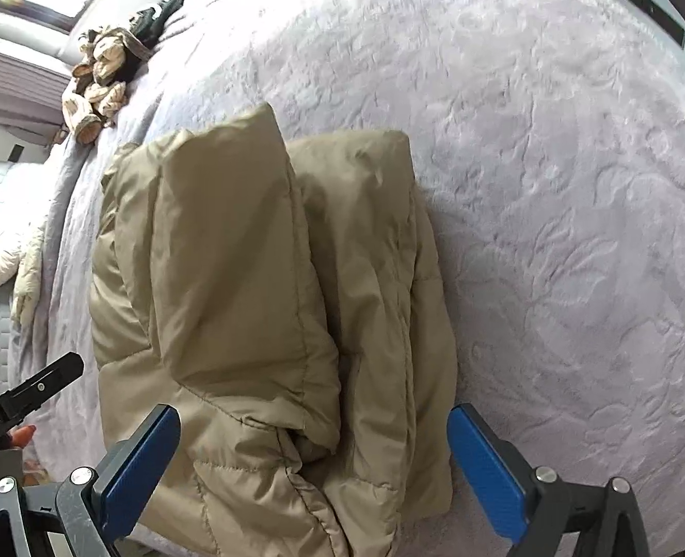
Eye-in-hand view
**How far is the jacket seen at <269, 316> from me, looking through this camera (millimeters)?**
Roughly 133 millimeters from the viewpoint.

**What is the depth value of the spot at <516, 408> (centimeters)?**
It's roughly 15.7 centimeters from the lens.

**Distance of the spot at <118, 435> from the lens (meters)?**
It's roughly 0.161 meters from the lens.

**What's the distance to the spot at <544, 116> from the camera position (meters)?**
0.176 meters.

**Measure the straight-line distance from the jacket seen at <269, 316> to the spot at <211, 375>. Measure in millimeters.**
Best guess: 43 millimeters.

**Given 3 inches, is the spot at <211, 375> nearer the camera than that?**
Nope.

